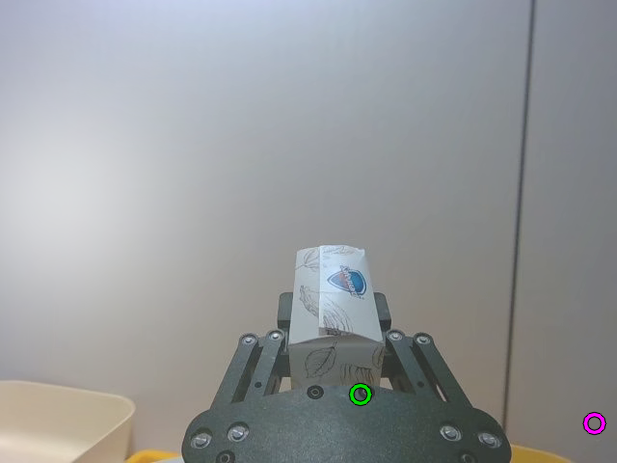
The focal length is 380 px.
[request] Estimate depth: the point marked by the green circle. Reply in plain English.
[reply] Close to 12 cm.
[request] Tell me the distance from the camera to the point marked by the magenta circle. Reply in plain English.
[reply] The depth is 40 cm.
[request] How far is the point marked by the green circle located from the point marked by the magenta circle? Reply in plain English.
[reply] approx 43 cm
